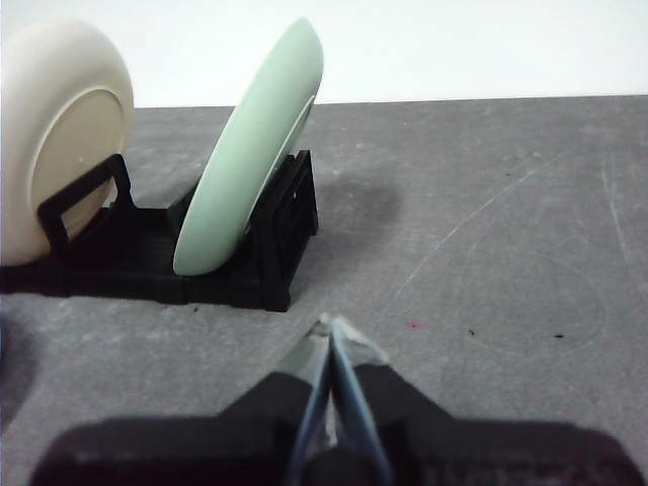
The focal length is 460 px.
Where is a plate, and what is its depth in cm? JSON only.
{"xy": [264, 127], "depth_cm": 25.1}
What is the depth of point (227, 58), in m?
0.75
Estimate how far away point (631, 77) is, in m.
0.65
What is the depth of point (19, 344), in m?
0.32
